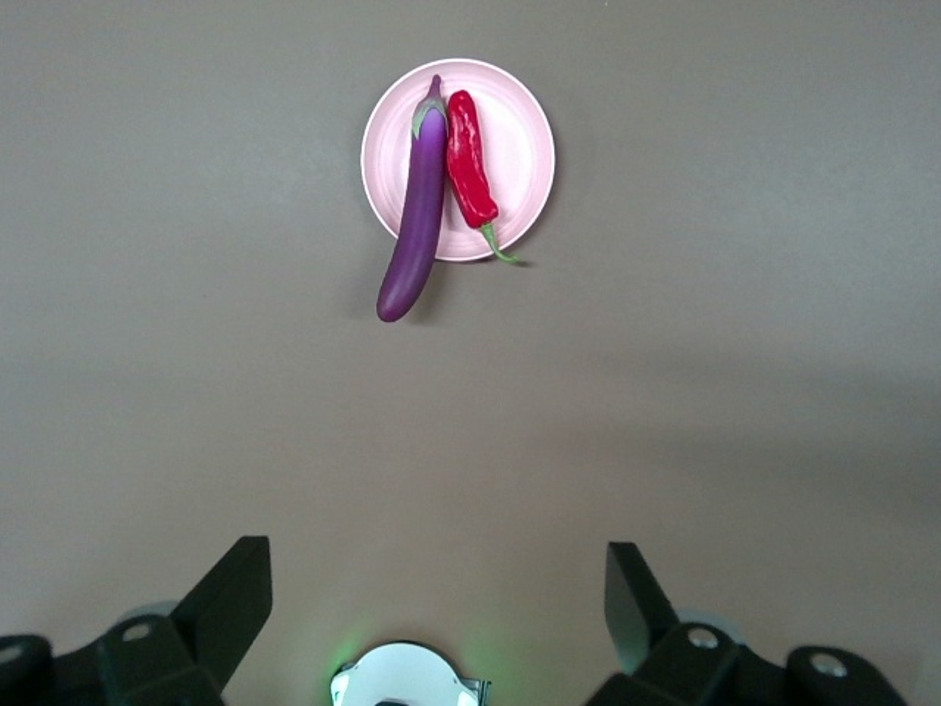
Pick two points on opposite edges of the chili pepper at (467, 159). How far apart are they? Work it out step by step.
True span ≈ 15.7 cm
Endpoints: (450, 97), (493, 252)
Span in pixels = √((493 − 450)² + (252 − 97)²) = 161 px
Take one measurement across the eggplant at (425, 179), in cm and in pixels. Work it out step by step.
True span ≈ 22.6 cm
Endpoints: (399, 318), (441, 95)
Span in pixels = √((441 − 399)² + (318 − 95)²) = 227 px
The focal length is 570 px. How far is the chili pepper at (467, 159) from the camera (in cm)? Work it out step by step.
Distance = focal length × true span / span in pixels = 570 × 15.7 / 161 = 55.6 cm
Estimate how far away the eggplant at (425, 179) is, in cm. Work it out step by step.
Distance = focal length × true span / span in pixels = 570 × 22.6 / 227 = 56.7 cm
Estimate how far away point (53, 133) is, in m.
0.621
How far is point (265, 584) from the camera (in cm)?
14.7
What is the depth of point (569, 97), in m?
0.584
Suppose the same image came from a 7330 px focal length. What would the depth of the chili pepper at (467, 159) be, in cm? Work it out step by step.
Distance = focal length × true span / span in pixels = 7330 × 15.7 / 161 = 714.8 cm
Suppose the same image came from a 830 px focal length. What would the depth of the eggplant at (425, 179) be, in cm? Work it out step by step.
Distance = focal length × true span / span in pixels = 830 × 22.6 / 227 = 82.6 cm
